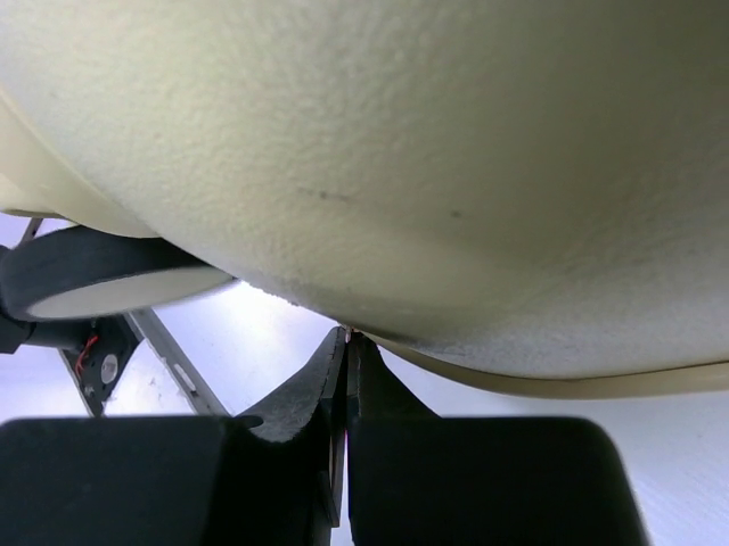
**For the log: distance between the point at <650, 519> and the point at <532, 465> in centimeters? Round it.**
They're about 19 cm apart.

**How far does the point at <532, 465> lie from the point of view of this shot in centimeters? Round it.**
Approximately 3 cm.

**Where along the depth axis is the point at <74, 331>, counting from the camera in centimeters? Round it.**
46 cm or so.

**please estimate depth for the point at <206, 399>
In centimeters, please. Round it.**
Roughly 35 cm from the viewpoint.

